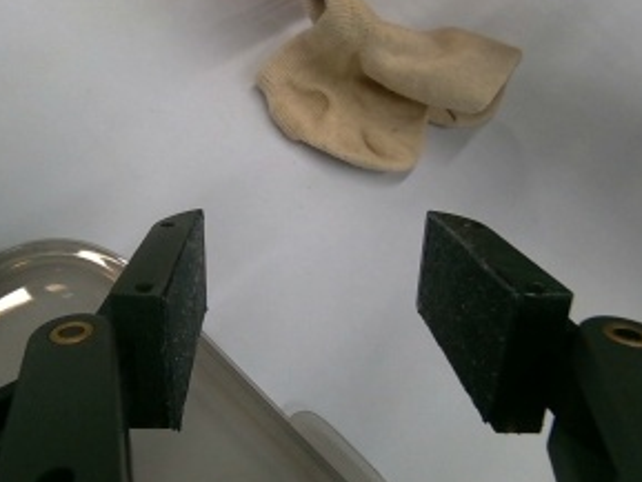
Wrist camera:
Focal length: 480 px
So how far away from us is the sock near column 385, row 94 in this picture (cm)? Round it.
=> ~22 centimetres
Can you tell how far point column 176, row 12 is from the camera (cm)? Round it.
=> ~20 centimetres
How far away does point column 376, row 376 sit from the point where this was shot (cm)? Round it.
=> ~17 centimetres
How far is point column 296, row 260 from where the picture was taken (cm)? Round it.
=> ~18 centimetres
